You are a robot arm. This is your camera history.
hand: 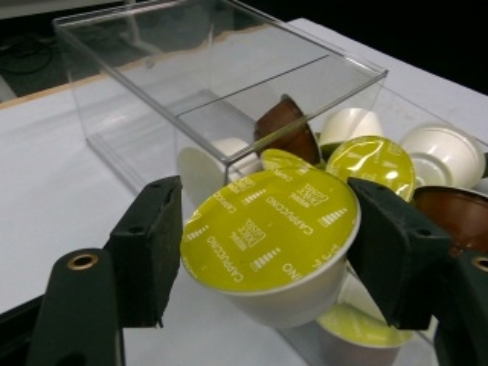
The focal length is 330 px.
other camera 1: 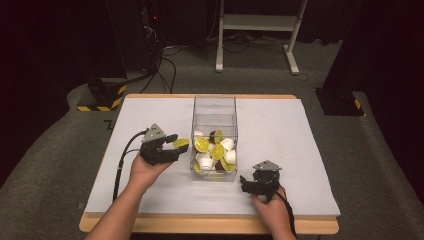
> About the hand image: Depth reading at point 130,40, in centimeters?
Roughly 33.6 cm from the viewpoint.
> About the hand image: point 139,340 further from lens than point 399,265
yes
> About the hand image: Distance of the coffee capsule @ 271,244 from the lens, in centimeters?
Depth: 8.5 cm.
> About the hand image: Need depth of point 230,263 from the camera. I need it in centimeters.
8.4 cm, roughly.
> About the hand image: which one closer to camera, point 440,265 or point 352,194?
The closer one is point 440,265.
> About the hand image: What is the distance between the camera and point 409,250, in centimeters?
That's 7.0 cm.
